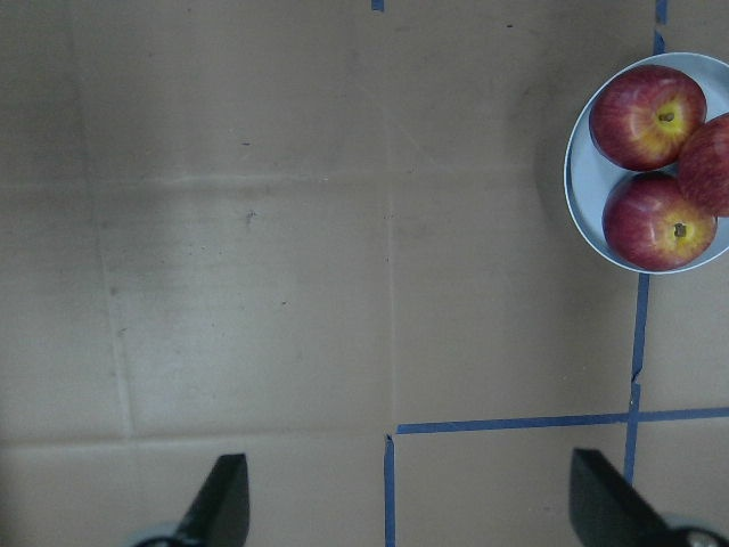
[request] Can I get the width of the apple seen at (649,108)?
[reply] Maybe 7.1 cm.
